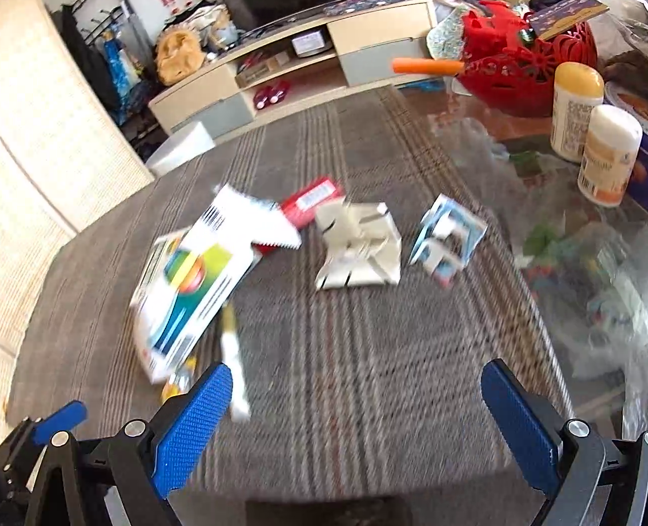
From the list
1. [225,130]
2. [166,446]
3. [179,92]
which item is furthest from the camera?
[225,130]

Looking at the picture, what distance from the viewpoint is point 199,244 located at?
0.201 metres

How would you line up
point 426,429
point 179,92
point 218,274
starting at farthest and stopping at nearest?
point 179,92 > point 218,274 > point 426,429

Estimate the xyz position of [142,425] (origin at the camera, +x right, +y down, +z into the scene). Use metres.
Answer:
(-0.052, 0.044, 0.066)

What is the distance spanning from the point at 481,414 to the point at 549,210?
27.0cm

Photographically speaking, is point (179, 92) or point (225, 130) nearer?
point (179, 92)

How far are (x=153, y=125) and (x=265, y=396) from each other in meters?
2.081

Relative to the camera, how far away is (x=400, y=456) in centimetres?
14.8

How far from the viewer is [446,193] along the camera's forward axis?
256 millimetres

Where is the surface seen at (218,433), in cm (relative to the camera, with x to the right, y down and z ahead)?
(-8.2, 12.5, 19.5)

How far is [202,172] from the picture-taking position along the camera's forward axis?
0.485 meters

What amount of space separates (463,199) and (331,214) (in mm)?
116

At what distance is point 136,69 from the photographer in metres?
1.446

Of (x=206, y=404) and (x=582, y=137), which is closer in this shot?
(x=206, y=404)

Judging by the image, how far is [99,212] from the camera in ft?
2.985

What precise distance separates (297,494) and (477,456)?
113 millimetres

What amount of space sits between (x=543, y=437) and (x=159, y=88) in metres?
2.175

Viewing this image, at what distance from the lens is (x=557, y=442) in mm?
49

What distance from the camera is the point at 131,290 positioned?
35.4 cm

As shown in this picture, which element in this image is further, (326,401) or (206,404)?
(326,401)

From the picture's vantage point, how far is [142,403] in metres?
0.237

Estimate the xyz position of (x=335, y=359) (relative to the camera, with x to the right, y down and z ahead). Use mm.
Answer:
(7, 65, 201)

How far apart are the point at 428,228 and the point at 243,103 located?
152.9 cm
